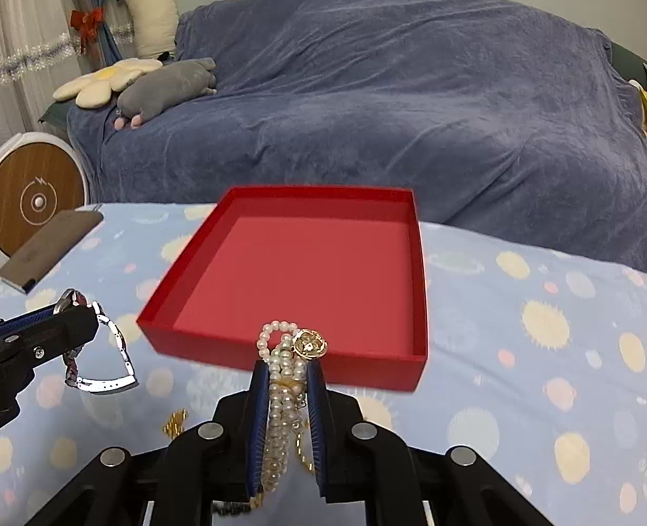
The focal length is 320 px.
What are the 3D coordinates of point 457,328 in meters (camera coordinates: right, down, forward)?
(0.128, 0.059, 0.284)

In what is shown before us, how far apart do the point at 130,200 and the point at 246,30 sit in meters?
0.916

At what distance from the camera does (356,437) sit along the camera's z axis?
7.3 centimetres

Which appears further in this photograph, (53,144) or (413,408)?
(53,144)

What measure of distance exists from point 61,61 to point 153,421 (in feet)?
5.801

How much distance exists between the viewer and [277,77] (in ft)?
3.635

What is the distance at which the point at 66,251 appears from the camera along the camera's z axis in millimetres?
418

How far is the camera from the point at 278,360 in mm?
120

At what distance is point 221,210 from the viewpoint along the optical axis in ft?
1.299

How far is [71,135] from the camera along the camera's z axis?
923 millimetres

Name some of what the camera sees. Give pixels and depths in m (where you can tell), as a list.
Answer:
- pearl necklace (280, 400)
- watch band (112, 364)
- gold charm (310, 345): 0.125 m

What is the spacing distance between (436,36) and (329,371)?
1.206 m

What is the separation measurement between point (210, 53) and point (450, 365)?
1.576 m

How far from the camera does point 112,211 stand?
512mm

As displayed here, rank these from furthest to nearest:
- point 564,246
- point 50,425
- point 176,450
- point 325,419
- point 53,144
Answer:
point 53,144, point 564,246, point 50,425, point 325,419, point 176,450

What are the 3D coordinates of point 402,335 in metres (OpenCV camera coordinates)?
(0.072, 0.064, 0.282)

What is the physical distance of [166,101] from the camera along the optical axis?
101.5 cm

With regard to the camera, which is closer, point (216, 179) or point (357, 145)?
point (357, 145)
